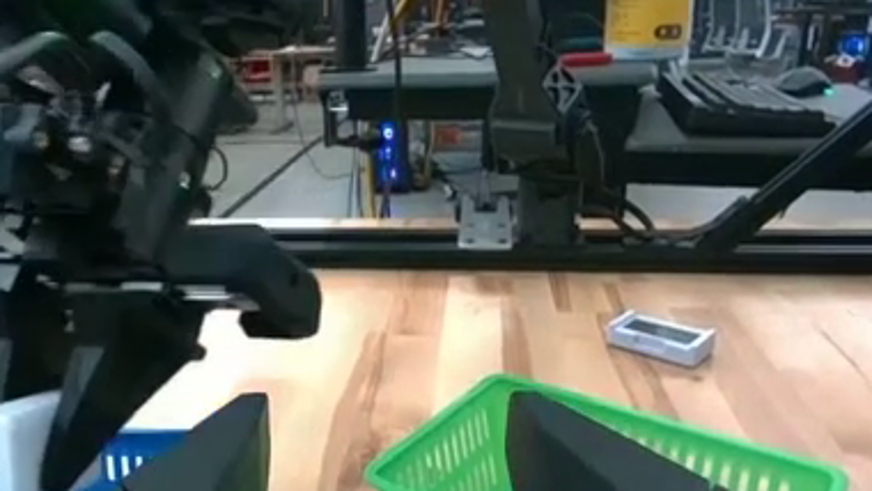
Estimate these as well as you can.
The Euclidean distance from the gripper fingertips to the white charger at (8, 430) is 20.7 centimeters.
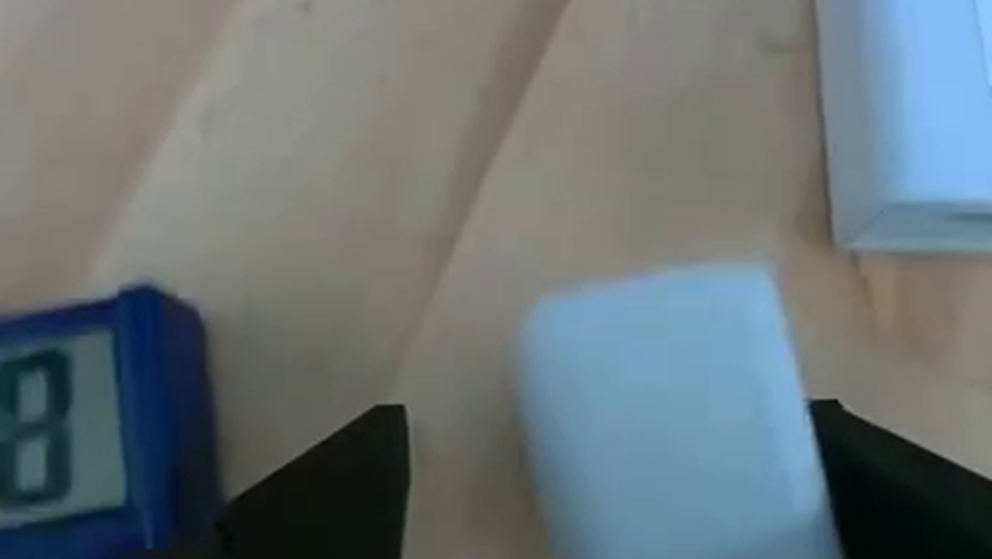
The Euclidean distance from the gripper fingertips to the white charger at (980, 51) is 6.6 centimeters.
